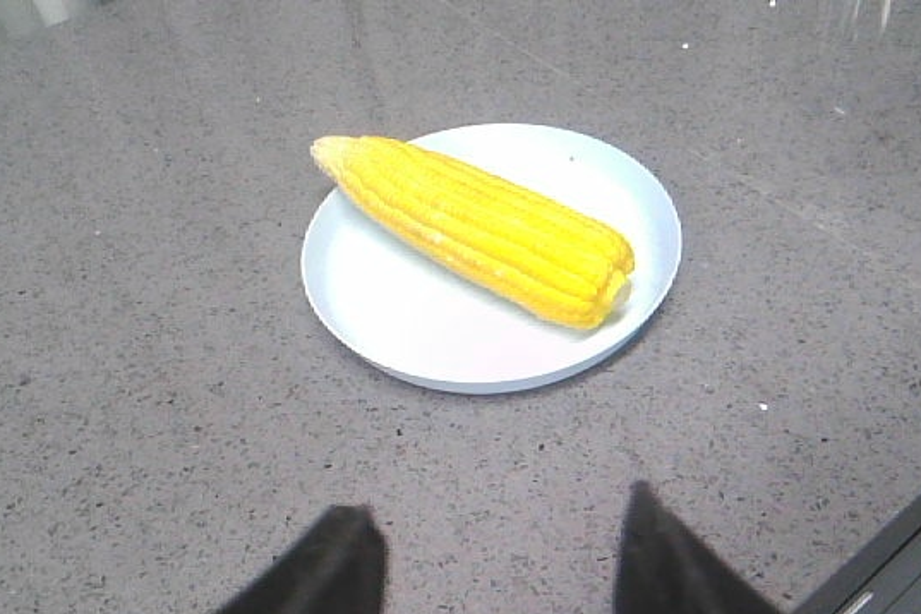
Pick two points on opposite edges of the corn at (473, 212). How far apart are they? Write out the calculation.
Actual size ≈ 4.7 cm
Edge pixels: (446, 267), (492, 175)
Size in the image = √((492 - 446)² + (267 - 175)²) = 103 px
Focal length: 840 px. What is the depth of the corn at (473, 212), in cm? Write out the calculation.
Depth = focal length × actual size / size in the image = 840 × 4.7 / 103 = 38.3 cm
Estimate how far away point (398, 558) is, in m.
0.32
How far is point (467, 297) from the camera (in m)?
0.40
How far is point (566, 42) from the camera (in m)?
0.54
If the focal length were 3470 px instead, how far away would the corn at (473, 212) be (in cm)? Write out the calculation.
Depth = focal length × actual size / size in the image = 3470 × 4.7 / 103 = 158.3 cm
